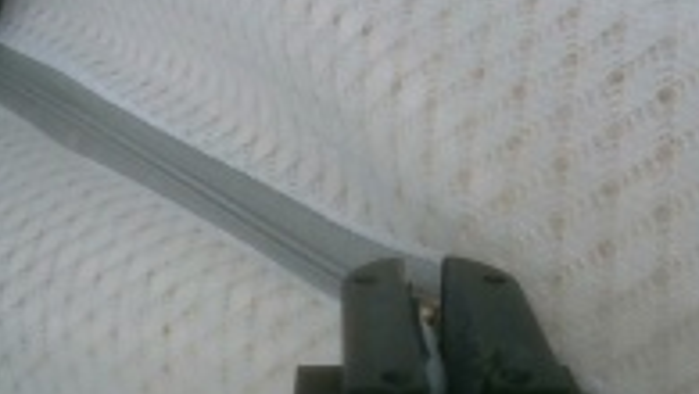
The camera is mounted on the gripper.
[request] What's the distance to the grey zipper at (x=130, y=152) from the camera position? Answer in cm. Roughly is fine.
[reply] approximately 19 cm
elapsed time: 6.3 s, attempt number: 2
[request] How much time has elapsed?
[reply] 6.3 s
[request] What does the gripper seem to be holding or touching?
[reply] Seemingly the zipper's pull
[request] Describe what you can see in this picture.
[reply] A dark two-fingered gripper is at the end of a grey zipper that runs diagonally across white, textured fabric with rows of small holes.
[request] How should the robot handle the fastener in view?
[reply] Pull gently along its track
